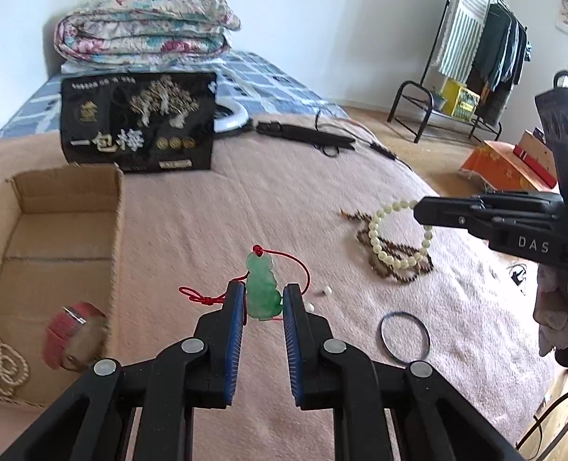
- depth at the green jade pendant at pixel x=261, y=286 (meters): 0.120
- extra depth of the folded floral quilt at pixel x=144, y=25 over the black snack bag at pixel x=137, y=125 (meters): 0.421
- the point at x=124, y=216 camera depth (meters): 0.316
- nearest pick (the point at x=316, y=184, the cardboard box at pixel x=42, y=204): cardboard box at pixel x=42, y=204
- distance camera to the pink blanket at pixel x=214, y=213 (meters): 0.356
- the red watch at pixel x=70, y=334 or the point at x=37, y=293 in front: red watch at pixel x=70, y=334
